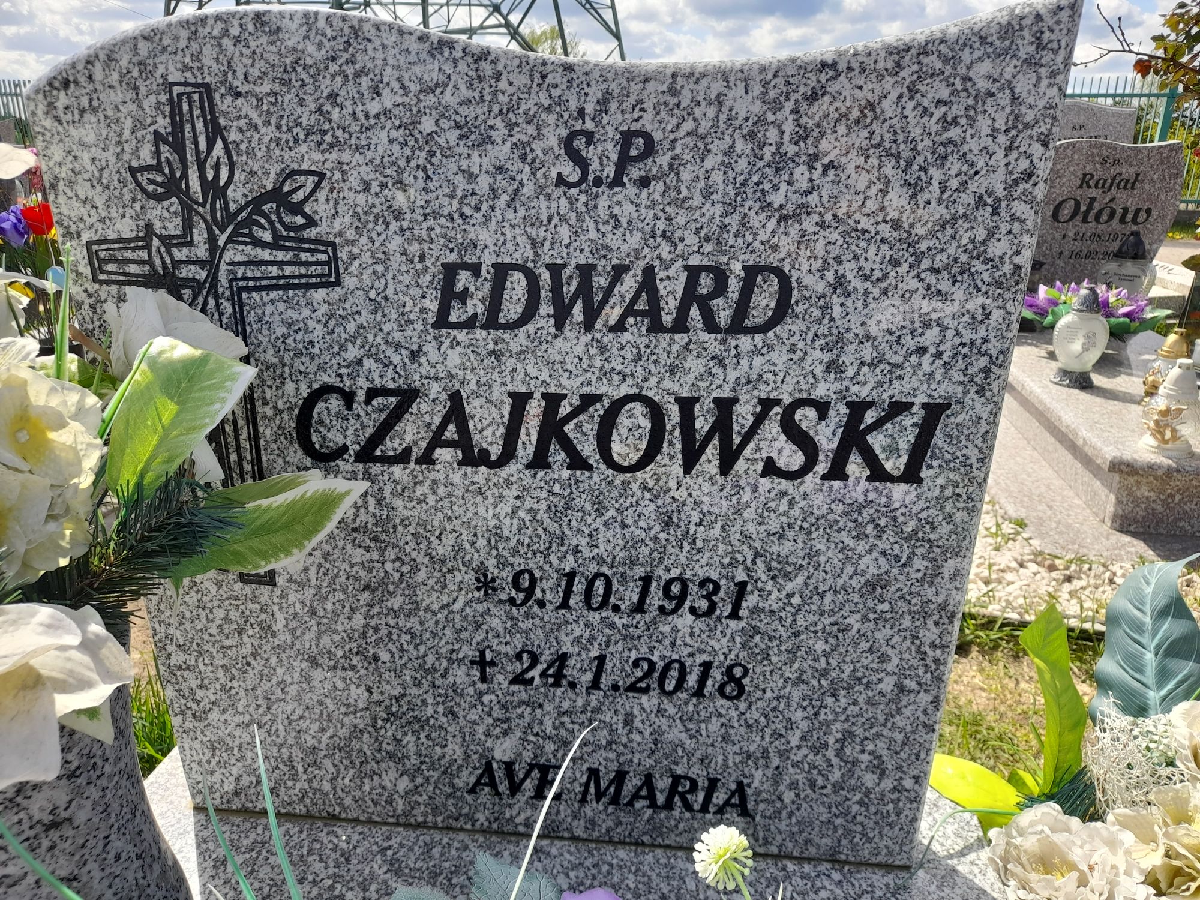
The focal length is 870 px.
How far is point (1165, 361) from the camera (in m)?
2.55
